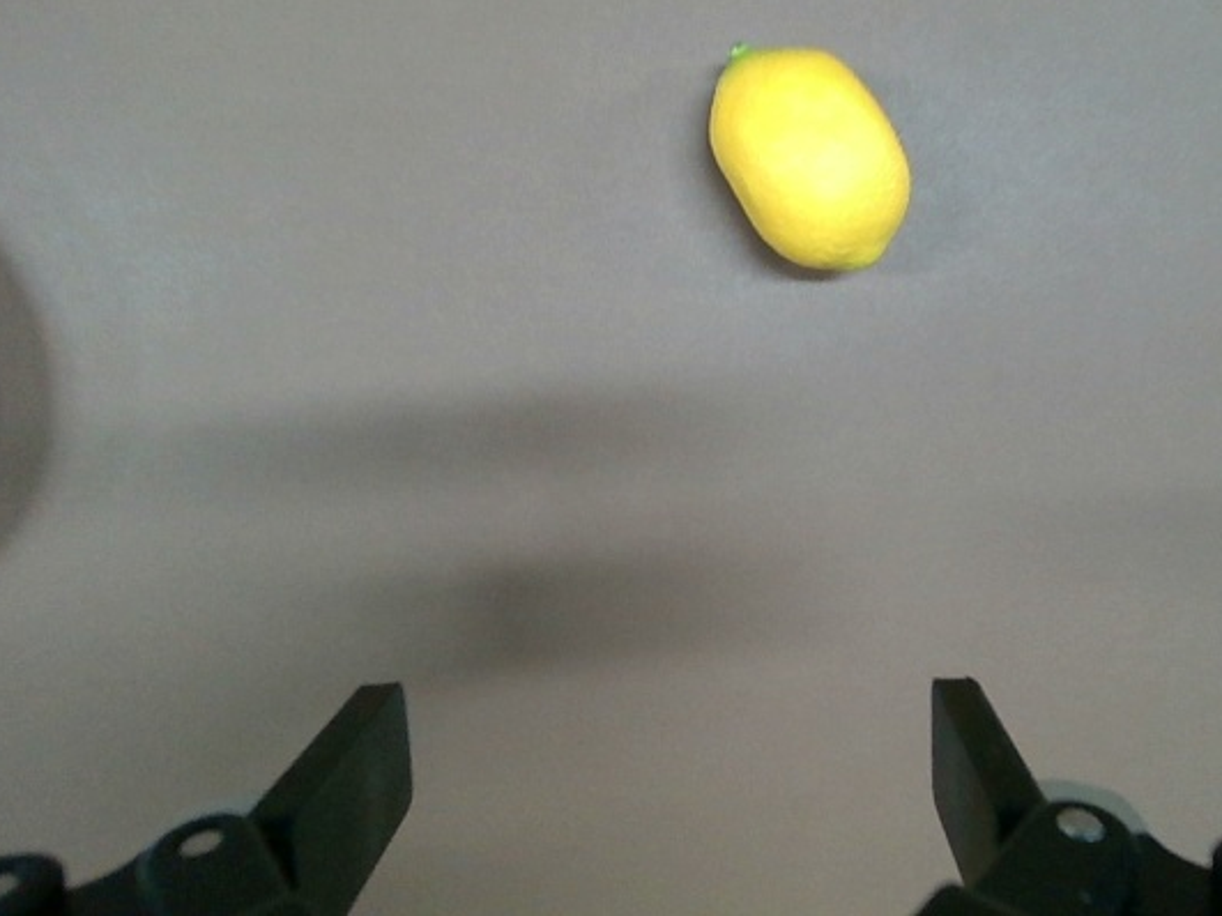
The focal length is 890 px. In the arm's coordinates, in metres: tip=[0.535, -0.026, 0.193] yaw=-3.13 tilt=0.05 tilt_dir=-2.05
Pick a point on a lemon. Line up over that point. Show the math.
Lemon: pixel (804, 143)
Going straight down, the gripper lands at: (687, 480)
Gap right in the image ≈ 0.041 m
Gap up in the image ≈ 0.124 m
Image right, in the arm's axes = (cos(yaw), sin(yaw)) = (cos(-3.13), sin(-3.13)) = (-1.000, -0.012)
Image up, in the arm's axes = (-sin(yaw), cos(yaw)) = (0.012, -1.000)
Move = gap right * image right + gap up * image up = 0.041 * (-1.000, -0.012) + 0.124 * (0.012, -1.000) = (-0.040, -0.124) m
Target = tip + move = (0.535, -0.026) + (-0.040, -0.124) = (0.495, -0.150) m
Distance to move = sqrt((-0.040)^2 + (-0.124)^2) = 0.130 m
Lined up before the move (within 0.02 m)? 0.130 >= 0.02, so no
